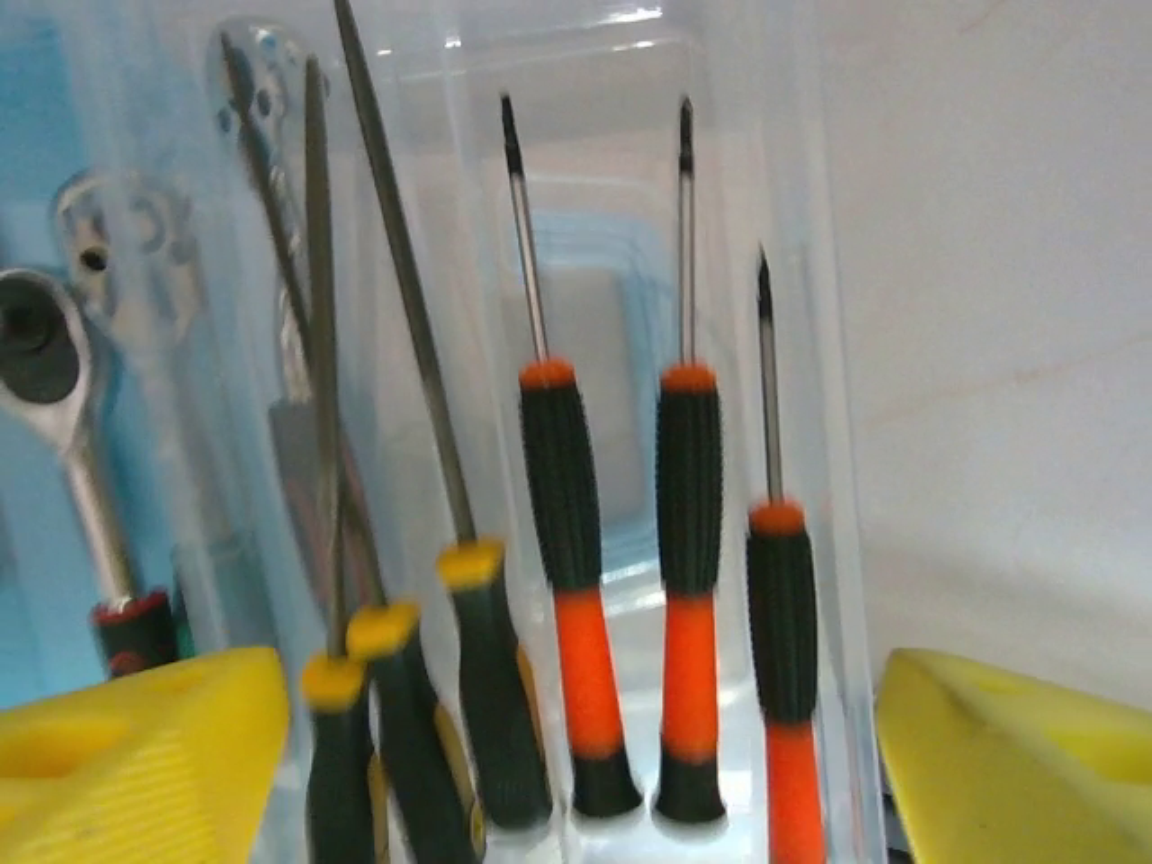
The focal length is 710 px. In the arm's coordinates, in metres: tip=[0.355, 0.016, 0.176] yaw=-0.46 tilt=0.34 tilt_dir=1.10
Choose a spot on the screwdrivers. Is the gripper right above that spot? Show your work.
Screwdrivers: at (684, 540)
Where the gripper would land: (581, 578)
Error right in the image ~ 0.020 m
Error up in the image ~ 0.007 m
Image right, in the arm's axes = (cos(yaw), sin(yaw)) = (cos(-0.46), sin(-0.46)) = (0.896, -0.444)
Image up, in the arm's axes = (-sin(yaw), cos(yaw)) = (0.444, 0.896)
Move = error right * image right + error up * image up = 0.020 * (0.896, -0.444) + 0.007 * (0.444, 0.896) = (0.021, -0.003) m
Goal = tip + move = (0.355, 0.016) + (0.021, -0.003) = (0.376, 0.013) m
Length of the move = sqrt(0.021**2 + (-0.003)**2) = 0.021 m
Lined up (within 0.02 m)? 0.021 >= 0.02, so no
